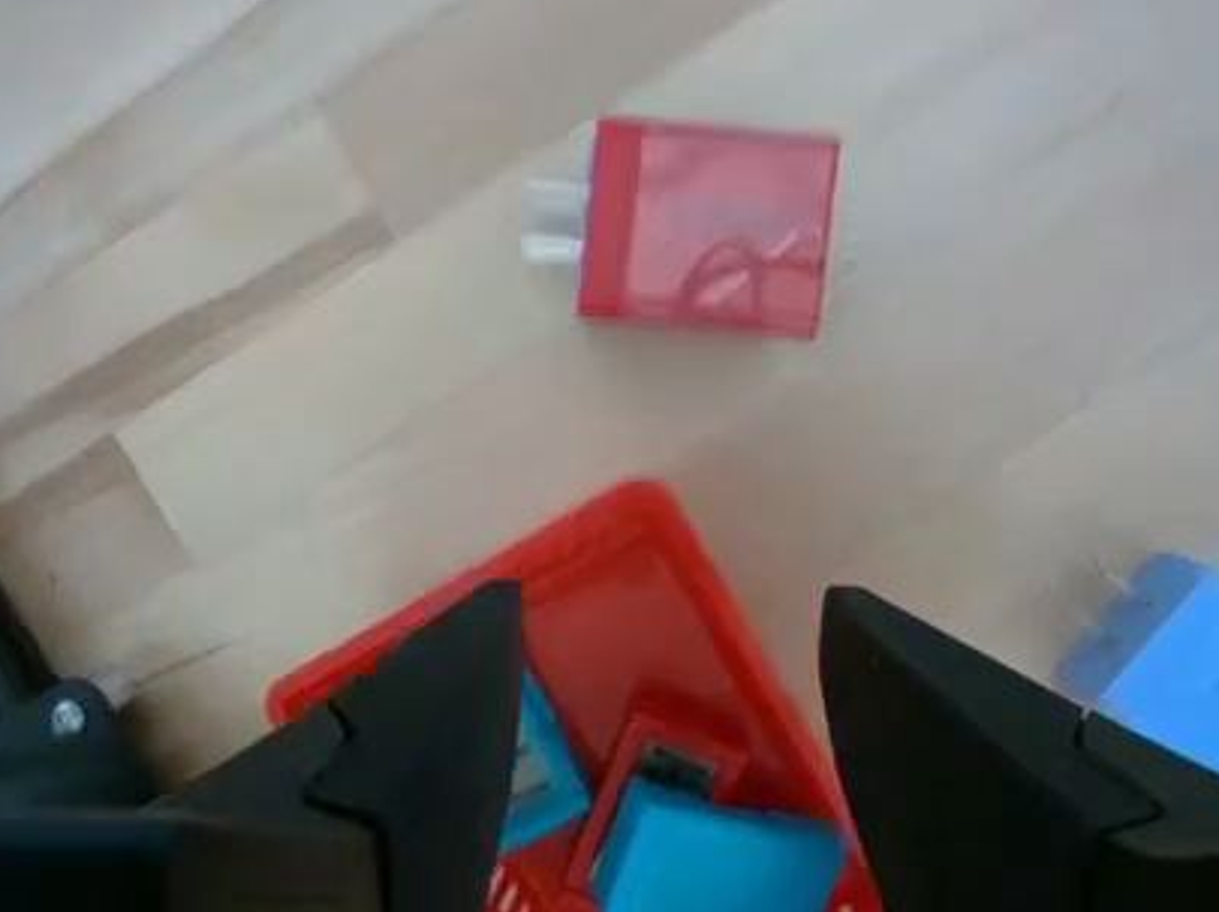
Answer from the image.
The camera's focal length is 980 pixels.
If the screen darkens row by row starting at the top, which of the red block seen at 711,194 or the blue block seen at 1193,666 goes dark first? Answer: the red block
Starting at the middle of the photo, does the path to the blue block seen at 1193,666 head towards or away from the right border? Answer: towards
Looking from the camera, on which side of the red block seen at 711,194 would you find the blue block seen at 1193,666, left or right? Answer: right
